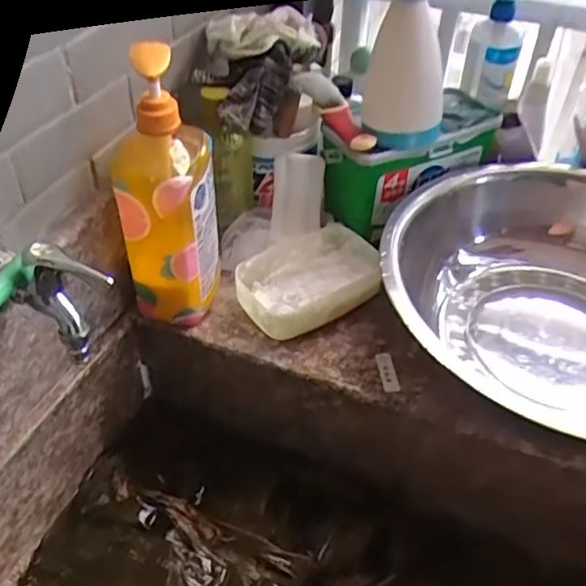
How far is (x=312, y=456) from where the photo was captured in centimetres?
69.1

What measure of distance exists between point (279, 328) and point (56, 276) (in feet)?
0.73

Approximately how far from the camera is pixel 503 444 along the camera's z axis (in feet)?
1.77

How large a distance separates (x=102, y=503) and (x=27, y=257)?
0.33 meters

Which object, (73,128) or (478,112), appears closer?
(73,128)

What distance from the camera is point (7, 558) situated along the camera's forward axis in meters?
0.58

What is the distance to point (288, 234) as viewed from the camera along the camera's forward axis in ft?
2.27

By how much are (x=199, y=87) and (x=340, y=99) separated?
154 mm

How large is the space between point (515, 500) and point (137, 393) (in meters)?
0.42

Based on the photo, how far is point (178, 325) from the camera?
2.070ft

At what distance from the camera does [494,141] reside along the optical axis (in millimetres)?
690

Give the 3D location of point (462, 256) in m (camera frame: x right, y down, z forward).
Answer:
(0.170, -0.037, 0.624)

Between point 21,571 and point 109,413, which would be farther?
point 109,413

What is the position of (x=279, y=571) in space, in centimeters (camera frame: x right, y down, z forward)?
(-1.3, 26.2, 58.7)

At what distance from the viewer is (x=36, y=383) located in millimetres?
542

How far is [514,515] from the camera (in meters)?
0.61

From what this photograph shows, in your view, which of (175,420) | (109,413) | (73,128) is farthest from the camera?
(175,420)

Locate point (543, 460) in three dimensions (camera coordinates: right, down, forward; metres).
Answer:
(0.214, 0.143, 0.532)

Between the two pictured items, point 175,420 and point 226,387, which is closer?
point 226,387

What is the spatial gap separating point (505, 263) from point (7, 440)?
0.52 meters

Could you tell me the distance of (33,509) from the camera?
596 millimetres

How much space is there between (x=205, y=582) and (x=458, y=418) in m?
0.28

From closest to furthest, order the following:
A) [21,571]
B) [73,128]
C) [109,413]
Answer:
[73,128] < [21,571] < [109,413]
